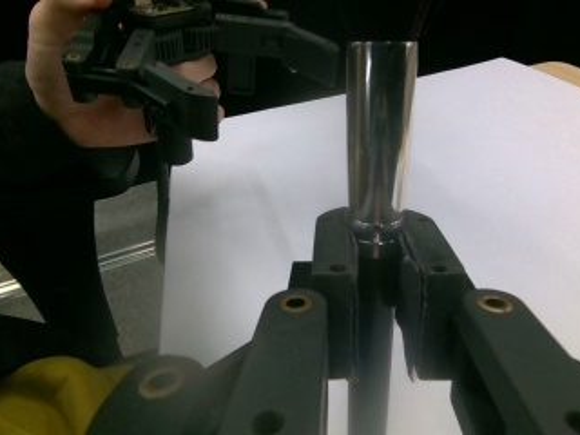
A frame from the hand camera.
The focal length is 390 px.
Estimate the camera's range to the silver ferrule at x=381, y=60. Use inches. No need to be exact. That's 3 inches.
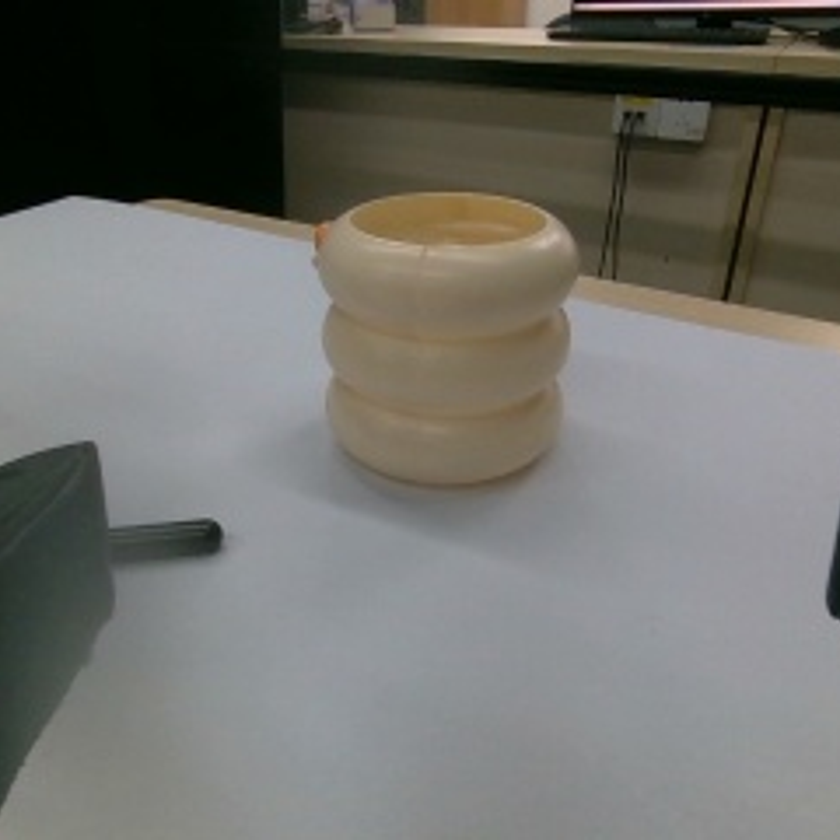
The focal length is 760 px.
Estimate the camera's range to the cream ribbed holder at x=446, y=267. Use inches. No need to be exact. That's 10 inches.
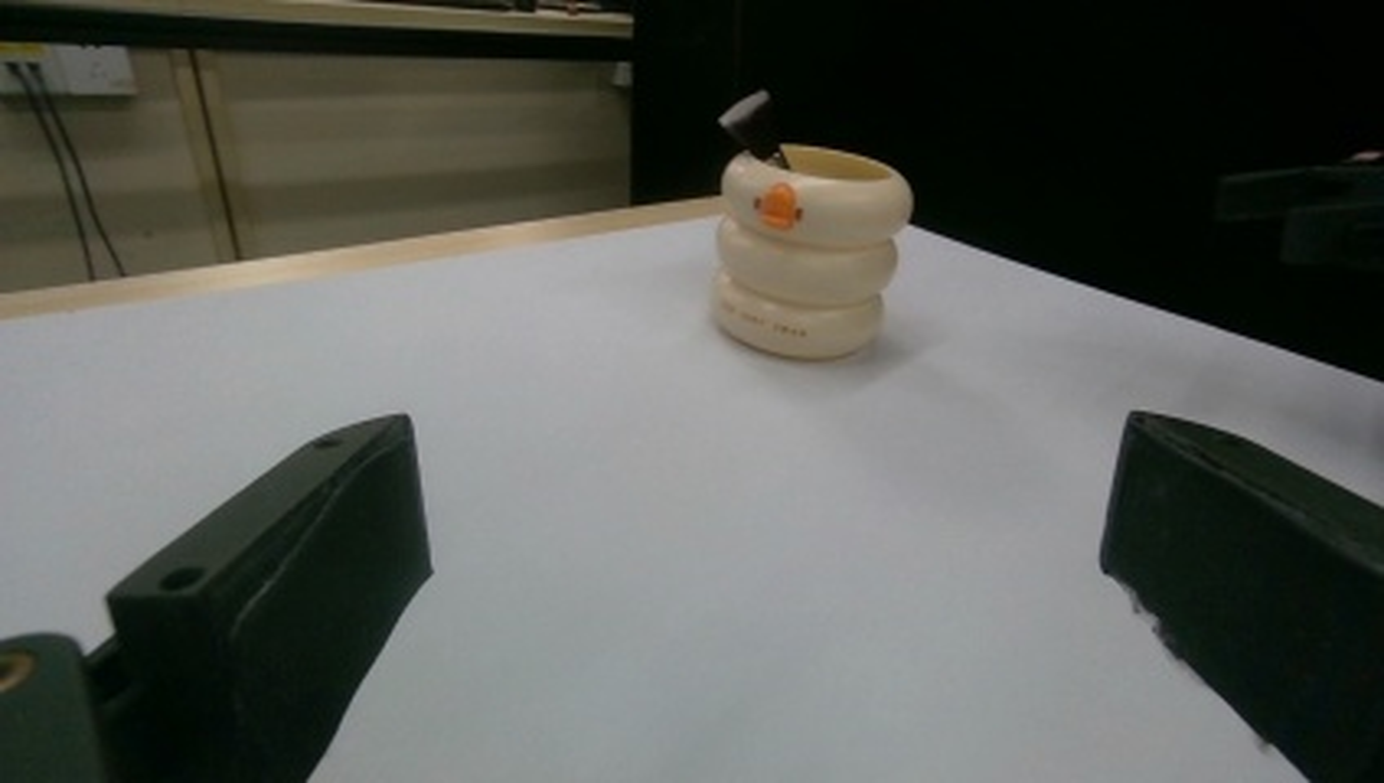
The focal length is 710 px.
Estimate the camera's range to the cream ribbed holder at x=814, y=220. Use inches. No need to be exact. That's 14 inches.
